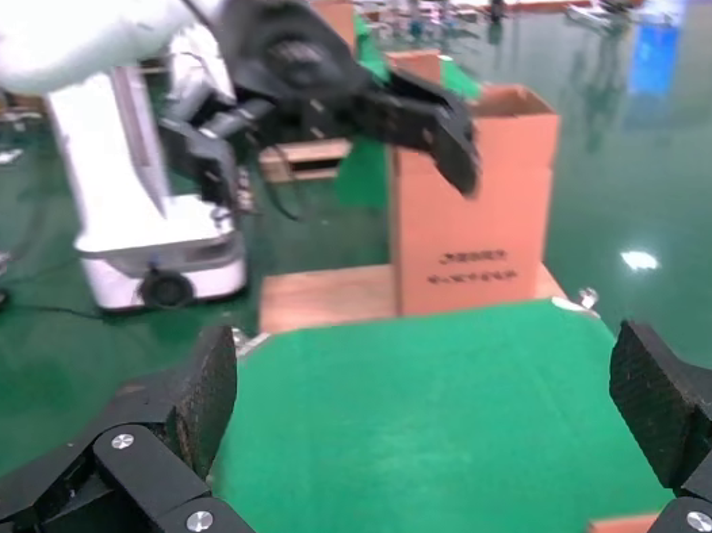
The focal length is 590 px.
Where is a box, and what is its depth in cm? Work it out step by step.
Location: (467, 250)
Endpoints: (391, 200), (548, 200)
Size in pixels = 548 - 391 = 157 px
Real size ~ 42.7 cm
Depth = focal length * real size / size in pixels = 590 * 42.7 / 157 = 160.5 cm
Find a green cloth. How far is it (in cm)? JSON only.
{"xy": [431, 453], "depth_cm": 75.1}
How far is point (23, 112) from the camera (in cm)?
459.4
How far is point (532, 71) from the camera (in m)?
4.66
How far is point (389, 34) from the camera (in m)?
4.75
